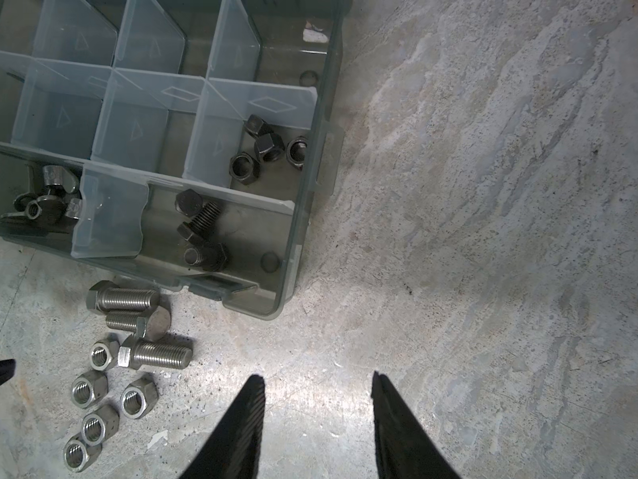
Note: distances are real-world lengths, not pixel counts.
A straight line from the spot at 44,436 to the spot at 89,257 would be 18.1 cm long.
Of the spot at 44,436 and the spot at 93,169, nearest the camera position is the spot at 93,169.
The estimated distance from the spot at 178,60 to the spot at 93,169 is 11.9 cm.
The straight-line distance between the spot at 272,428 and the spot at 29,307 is 25.2 cm.
